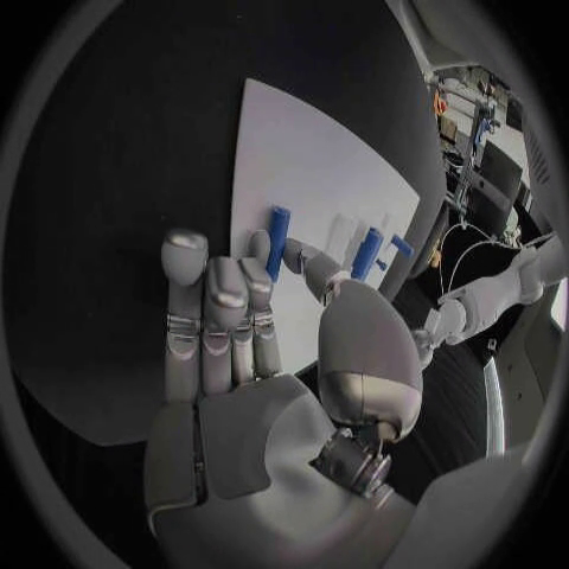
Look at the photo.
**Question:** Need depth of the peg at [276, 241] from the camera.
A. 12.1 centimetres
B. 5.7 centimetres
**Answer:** A.

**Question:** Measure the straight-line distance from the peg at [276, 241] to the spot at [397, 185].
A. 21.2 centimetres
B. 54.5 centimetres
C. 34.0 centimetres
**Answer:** A.

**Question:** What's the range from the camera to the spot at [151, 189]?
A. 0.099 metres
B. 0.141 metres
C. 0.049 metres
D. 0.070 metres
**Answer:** D.

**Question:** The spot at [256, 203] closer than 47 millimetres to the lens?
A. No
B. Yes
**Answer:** A.

